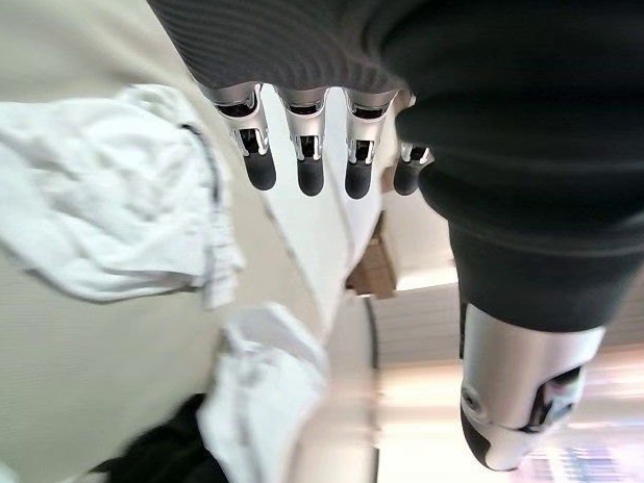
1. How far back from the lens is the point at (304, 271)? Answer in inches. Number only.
25.6
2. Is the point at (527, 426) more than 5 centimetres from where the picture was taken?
yes
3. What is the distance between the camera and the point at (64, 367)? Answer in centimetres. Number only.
25.5
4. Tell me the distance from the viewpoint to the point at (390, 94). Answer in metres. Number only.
0.115
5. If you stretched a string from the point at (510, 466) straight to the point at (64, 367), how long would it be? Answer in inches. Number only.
12.2
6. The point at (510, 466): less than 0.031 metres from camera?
no
